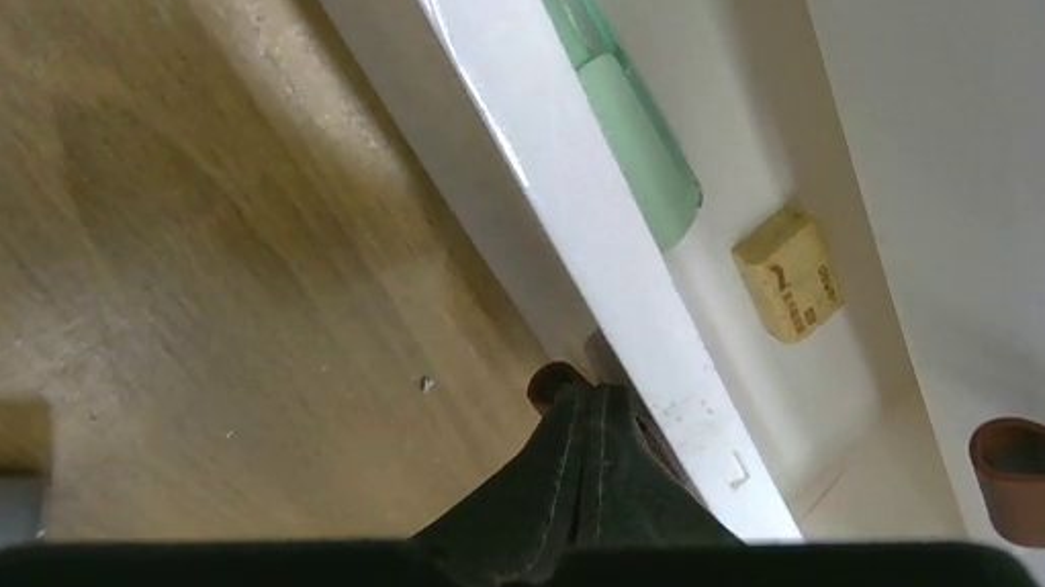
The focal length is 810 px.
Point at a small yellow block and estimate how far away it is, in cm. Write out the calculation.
Location: (790, 273)
Endpoints: (748, 293), (830, 255)
Apparent size = sqrt((830 - 748)^2 + (293 - 255)^2) = 90 px
Actual size ≈ 2.7 cm
Distance from the camera = focal length * actual size / apparent size = 810 * 2.7 / 90 = 24.3 cm
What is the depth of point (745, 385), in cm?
24.6
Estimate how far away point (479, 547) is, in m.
0.076
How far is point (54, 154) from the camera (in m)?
0.140
